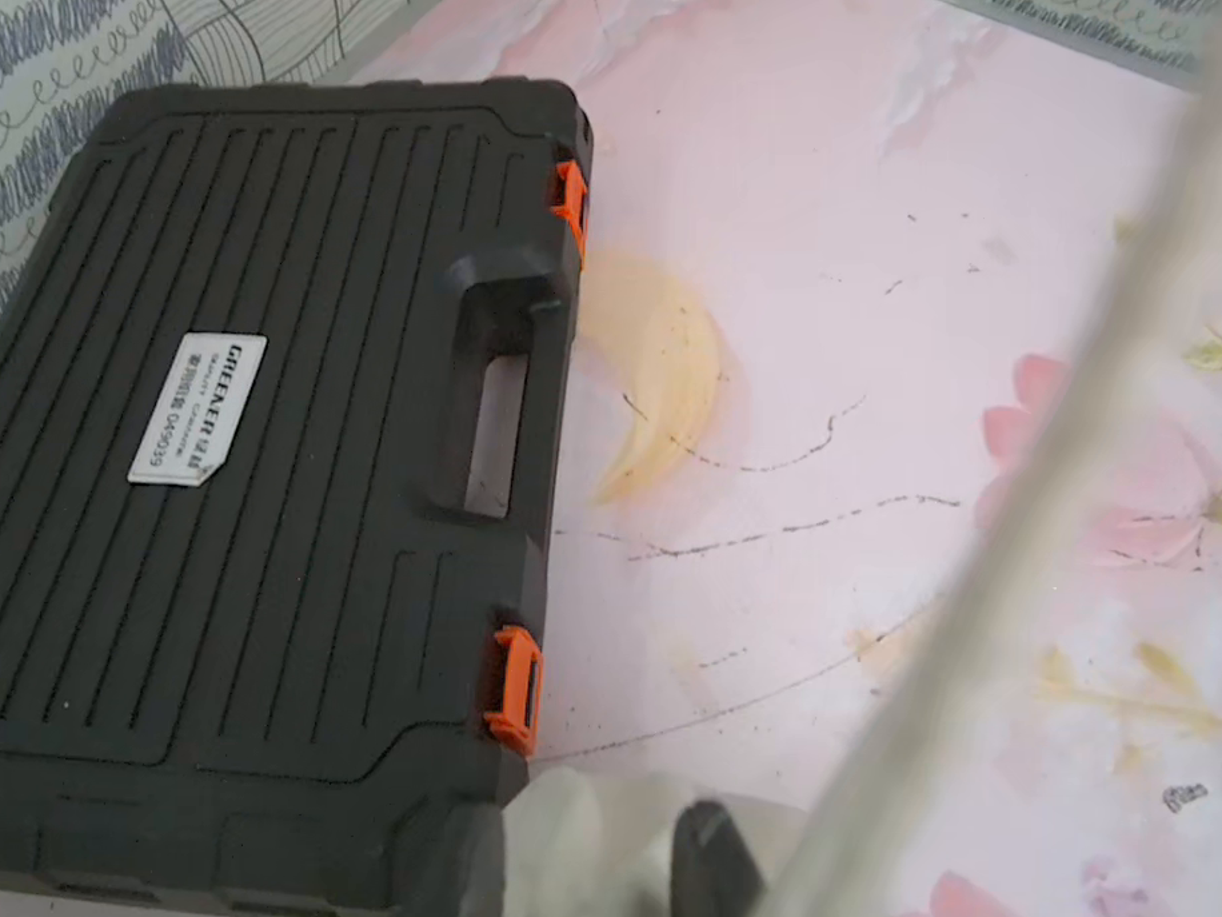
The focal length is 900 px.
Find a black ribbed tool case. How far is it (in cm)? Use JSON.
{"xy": [182, 665], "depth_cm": 33.1}
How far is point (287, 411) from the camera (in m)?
0.385
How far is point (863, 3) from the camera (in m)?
0.599
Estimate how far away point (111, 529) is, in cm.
36.4
